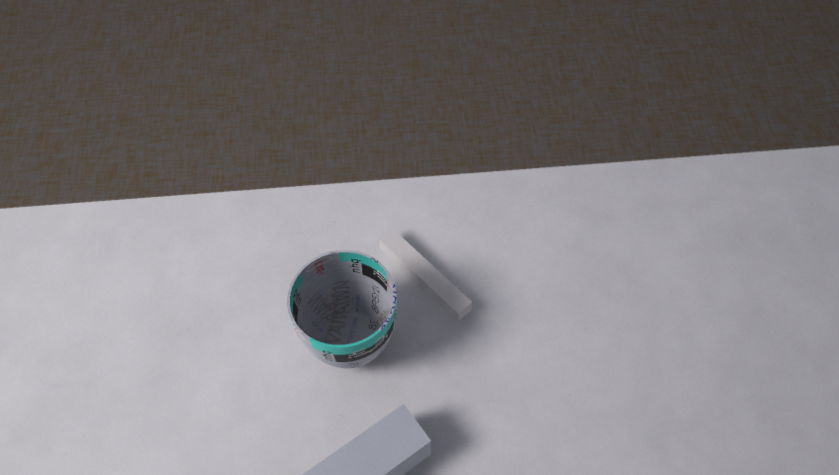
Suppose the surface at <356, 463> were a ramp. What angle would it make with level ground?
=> 0 deg.
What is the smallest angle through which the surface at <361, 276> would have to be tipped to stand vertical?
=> 7 deg.
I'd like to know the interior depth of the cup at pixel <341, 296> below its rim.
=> 8.9cm.
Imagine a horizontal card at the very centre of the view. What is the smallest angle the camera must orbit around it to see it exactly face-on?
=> 32 deg.
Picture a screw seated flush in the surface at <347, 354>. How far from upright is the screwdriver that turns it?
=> 88 deg.
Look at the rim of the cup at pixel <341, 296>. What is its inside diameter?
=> 9.2cm.
